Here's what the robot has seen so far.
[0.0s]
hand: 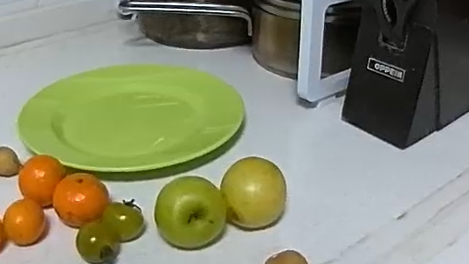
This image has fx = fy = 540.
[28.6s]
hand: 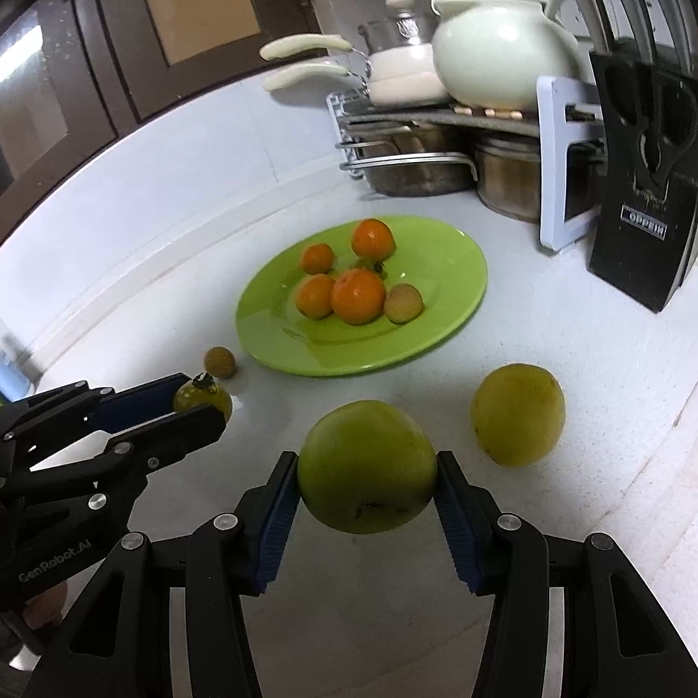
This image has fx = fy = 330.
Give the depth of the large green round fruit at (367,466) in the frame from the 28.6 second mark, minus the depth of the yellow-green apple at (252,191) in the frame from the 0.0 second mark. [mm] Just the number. -278
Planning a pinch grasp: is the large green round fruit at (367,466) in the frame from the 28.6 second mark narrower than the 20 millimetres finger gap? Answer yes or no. no
